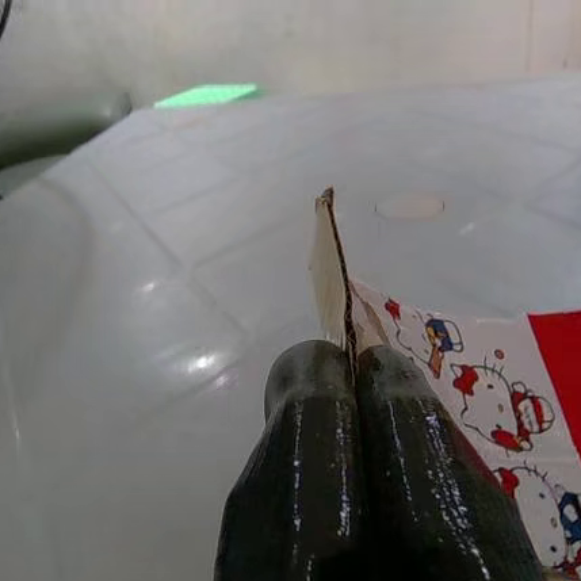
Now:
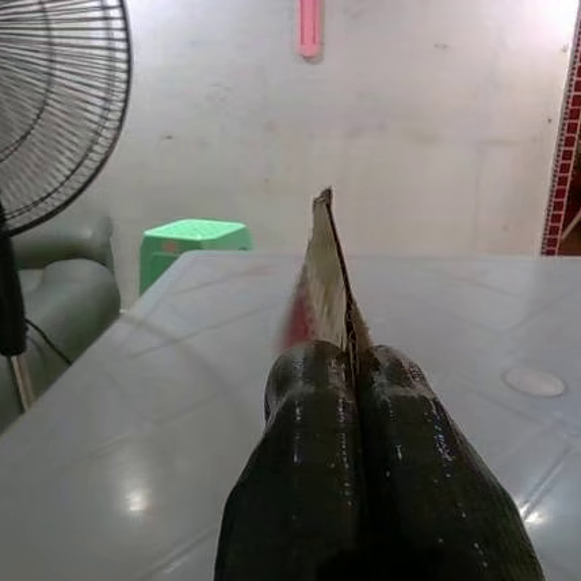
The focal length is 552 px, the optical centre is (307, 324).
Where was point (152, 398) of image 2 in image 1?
[13, 243]
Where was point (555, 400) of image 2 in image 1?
[400, 221]
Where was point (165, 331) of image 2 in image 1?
[67, 185]
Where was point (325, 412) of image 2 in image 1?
on the gripper
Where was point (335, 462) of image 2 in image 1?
on the gripper
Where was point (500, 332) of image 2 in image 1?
[400, 161]
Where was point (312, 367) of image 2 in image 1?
on the gripper
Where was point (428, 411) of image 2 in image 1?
on the gripper
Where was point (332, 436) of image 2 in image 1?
on the gripper
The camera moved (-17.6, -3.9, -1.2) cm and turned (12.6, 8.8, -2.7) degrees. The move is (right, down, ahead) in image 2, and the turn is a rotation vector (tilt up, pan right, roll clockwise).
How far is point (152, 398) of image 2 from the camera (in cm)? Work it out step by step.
Match in image 1: (13, 243)
Lens distortion: small
With the camera's turn undone = (13, 243) rotated by (-12.6, -8.8, 2.7) degrees = (-101, 346)
Parallax in x = -101 - 152 = -253 px
Pixels from centre = -101 - 307 = -408 px
Depth = (focal length · move right - pixels from centre · move ahead) / parallax = (552 · (-17.6) - (-408) · (-1.2)) / (-253) = (-9715.2 - 489.6) / (-253) = -10204.8 / (-253) = 40.3 cm
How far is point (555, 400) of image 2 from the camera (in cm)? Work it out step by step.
Match in image 1: (400, 221)
Lens distortion: small
With the camera's turn undone = (400, 221) rotated by (-12.6, -8.8, 2.7) degrees = (315, 347)
Parallax in x = 315 - 555 = -240 px
Pixels from centre = 315 - 307 = 8 px
Depth = (focal length · move right - pixels from centre · move ahead) / parallax = (552 · (-17.6) - 8 · (-1.2)) / (-240) = (-9715.2 - (-9.6)) / (-240) = -9705.6 / (-240) = 40.4 cm
